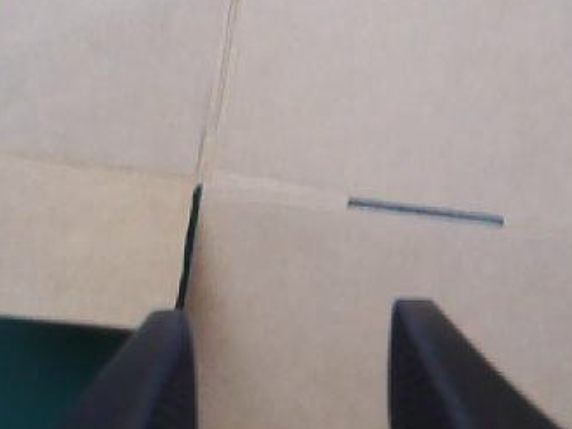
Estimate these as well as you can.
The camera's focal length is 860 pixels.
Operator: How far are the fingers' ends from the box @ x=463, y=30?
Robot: Roughly 24.3 cm.
